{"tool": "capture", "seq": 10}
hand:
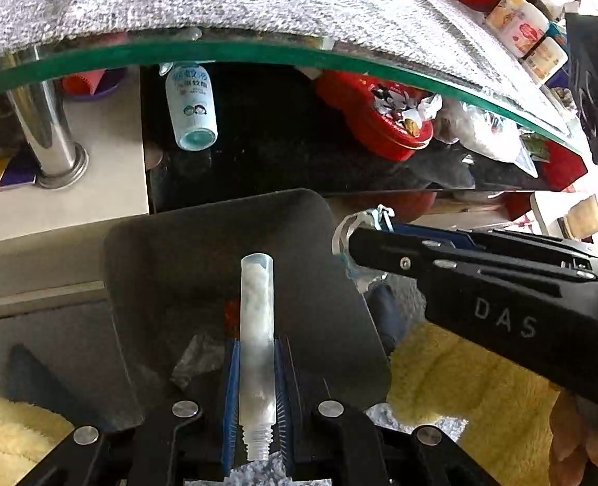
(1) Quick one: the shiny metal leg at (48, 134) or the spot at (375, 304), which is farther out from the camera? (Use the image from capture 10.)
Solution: the spot at (375, 304)
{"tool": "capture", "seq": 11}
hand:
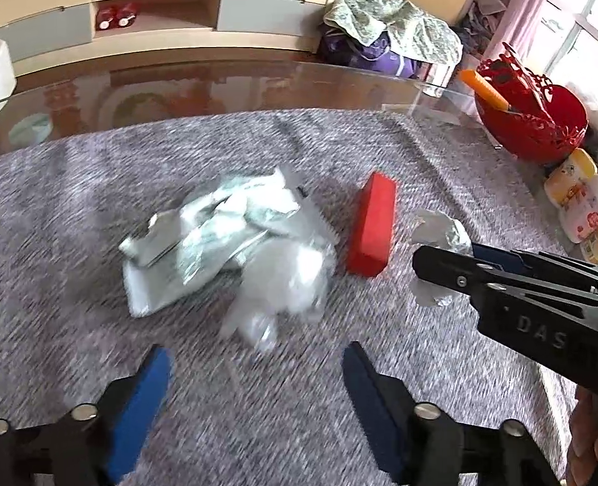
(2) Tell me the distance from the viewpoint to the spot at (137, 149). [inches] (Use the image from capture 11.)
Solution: about 8.0 inches
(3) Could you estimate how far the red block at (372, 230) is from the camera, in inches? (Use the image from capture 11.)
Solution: about 7.6 inches
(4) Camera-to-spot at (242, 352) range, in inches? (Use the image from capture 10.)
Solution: about 4.6 inches
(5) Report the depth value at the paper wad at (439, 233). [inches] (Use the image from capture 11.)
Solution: about 6.2 inches
